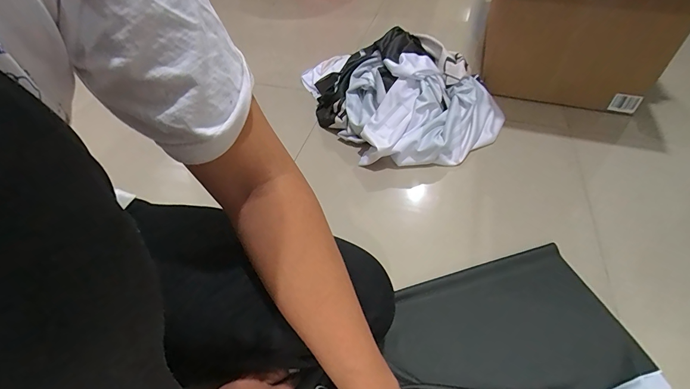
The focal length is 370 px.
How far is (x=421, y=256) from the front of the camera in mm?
627

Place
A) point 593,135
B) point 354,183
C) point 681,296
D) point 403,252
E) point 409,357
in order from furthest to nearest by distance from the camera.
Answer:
1. point 681,296
2. point 593,135
3. point 354,183
4. point 403,252
5. point 409,357

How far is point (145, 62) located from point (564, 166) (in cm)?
92.3

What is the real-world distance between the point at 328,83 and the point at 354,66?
9.0 centimetres

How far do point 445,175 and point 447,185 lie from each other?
0.028 meters

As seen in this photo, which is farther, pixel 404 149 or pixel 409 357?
pixel 404 149

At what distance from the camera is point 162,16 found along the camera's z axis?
22.9 cm

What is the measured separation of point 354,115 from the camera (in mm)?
812

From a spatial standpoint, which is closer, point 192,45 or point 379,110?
point 192,45

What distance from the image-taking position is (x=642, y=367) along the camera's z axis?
19.40 inches

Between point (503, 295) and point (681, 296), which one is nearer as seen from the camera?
point (503, 295)

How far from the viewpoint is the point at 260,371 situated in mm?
445

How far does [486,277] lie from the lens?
0.587 meters

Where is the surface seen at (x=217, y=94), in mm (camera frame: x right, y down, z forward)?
(-95, -74, 272)

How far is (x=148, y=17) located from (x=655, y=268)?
5.109ft

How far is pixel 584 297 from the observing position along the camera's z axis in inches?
22.40

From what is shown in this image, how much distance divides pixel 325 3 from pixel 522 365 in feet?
5.192

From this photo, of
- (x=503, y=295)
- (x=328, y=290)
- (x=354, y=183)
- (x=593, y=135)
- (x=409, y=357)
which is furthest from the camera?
(x=593, y=135)

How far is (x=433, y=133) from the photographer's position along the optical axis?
75.9 centimetres

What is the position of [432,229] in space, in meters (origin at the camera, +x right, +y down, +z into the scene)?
(0.164, 0.065, 0.684)

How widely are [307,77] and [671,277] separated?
1333mm

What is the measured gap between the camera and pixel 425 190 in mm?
755

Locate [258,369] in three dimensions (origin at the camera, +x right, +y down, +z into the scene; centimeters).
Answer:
(-10.4, 21.1, 44.2)
